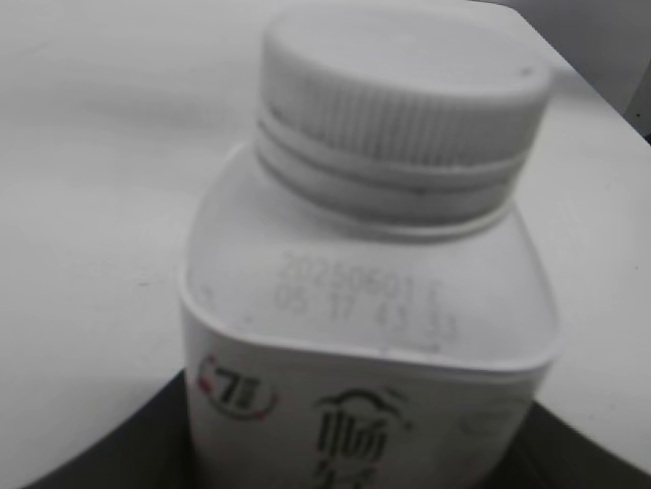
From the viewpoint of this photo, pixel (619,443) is 15.1 cm away.
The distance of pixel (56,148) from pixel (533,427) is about 24.6 cm.
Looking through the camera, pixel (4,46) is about 34.1 cm away.
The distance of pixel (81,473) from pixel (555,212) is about 23.3 cm.
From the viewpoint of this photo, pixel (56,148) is 24.8 cm away.
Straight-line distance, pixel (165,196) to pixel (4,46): 21.5 cm.
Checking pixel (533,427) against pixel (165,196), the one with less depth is pixel (533,427).
